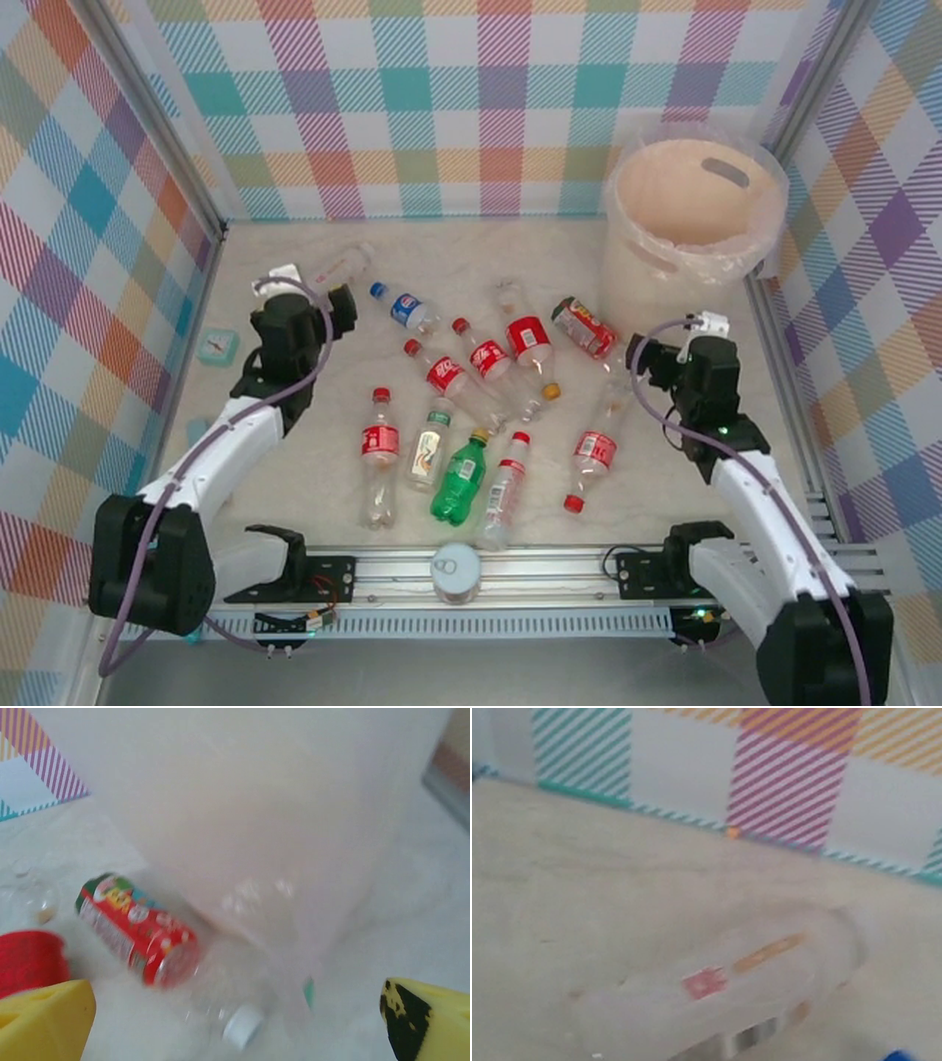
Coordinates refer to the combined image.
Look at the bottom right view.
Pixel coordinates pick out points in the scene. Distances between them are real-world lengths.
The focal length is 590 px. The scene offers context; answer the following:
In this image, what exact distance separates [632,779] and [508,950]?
20.3 centimetres

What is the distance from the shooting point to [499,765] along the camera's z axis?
1.806 ft

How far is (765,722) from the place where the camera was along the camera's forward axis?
462 millimetres

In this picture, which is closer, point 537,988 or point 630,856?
point 537,988

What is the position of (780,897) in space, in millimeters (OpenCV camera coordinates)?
(56, 10, 443)

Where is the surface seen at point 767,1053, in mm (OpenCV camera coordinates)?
(35, 100, 337)

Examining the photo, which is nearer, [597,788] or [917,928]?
[917,928]

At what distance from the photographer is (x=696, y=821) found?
0.53 m

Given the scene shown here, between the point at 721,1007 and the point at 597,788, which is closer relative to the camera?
the point at 721,1007

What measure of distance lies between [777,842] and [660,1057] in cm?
28.8

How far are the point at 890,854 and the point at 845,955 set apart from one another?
0.19 m

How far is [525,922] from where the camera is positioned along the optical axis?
0.40 metres

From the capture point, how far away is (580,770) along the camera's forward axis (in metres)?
0.53

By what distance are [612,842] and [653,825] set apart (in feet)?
0.13

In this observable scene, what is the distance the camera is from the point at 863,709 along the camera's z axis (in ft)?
1.43

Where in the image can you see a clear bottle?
(709, 1013)

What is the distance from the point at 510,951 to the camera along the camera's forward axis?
14.96 inches

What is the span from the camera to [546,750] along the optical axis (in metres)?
0.53
